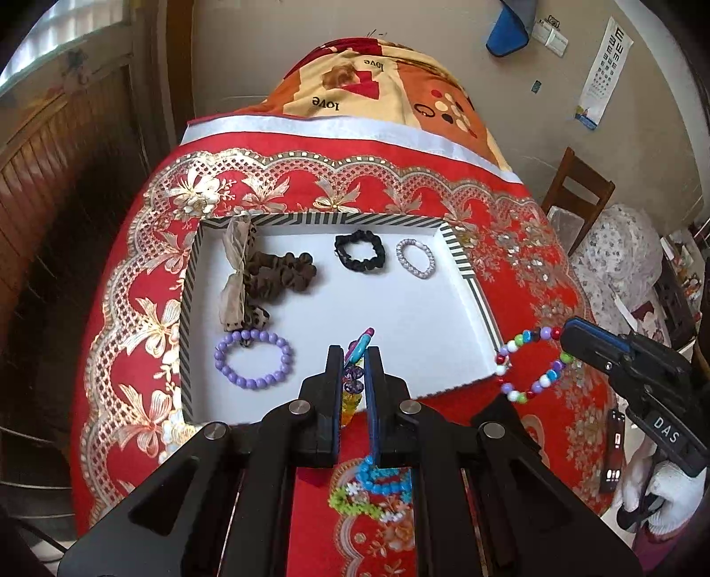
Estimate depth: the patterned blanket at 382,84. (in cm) 45.5 centimetres
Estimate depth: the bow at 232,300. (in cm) 24.6 centimetres
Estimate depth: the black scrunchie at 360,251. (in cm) 34.5 centimetres
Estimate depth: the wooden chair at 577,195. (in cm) 77.4 centimetres
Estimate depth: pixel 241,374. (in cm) 23.6 centimetres
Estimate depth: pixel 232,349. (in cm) 24.7 centimetres
